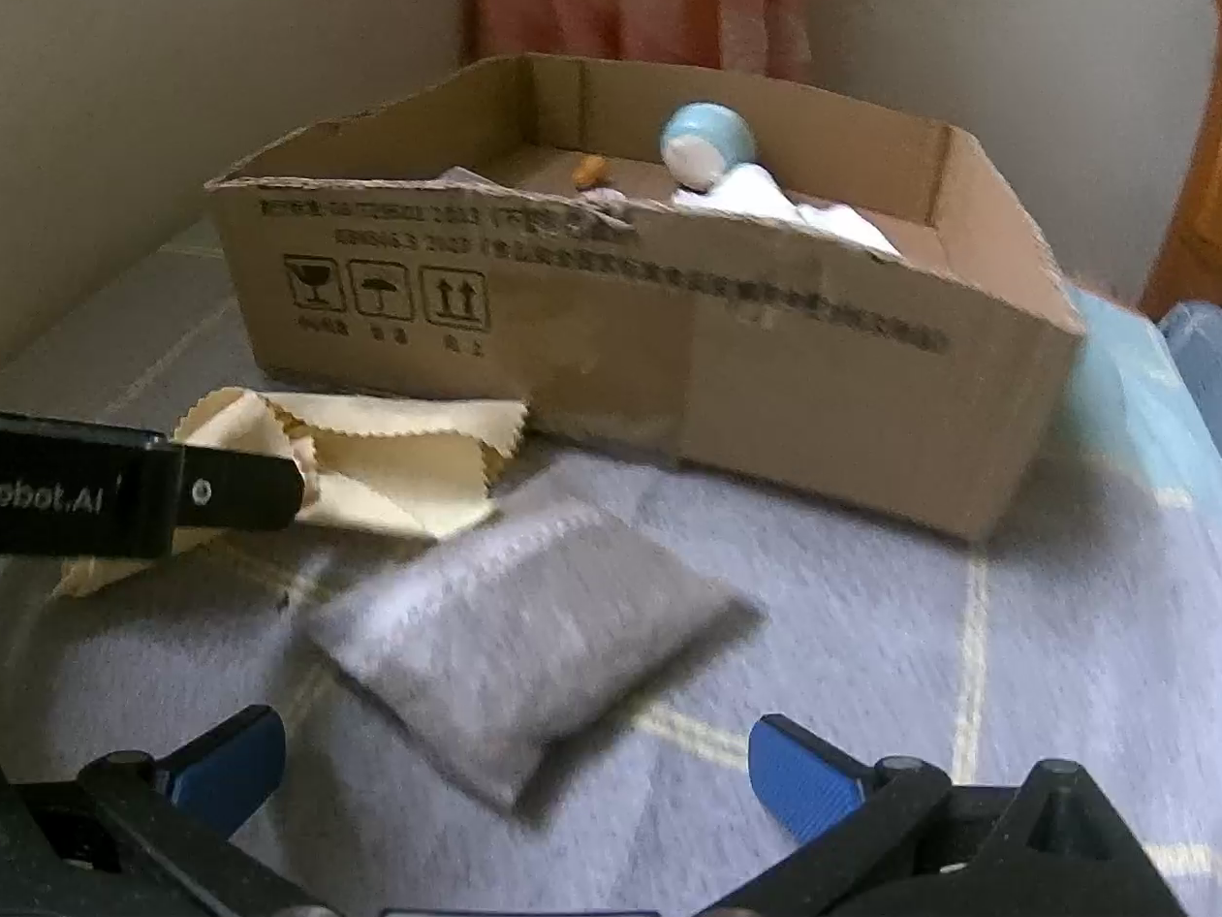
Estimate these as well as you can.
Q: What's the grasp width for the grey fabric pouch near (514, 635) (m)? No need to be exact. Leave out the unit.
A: 0.05
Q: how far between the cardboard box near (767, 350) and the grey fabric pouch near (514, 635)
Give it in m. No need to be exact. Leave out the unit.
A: 0.09
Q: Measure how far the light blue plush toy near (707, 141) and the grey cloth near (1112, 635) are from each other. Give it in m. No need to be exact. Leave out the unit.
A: 0.27
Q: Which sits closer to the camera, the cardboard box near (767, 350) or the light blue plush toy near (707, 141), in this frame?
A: cardboard box
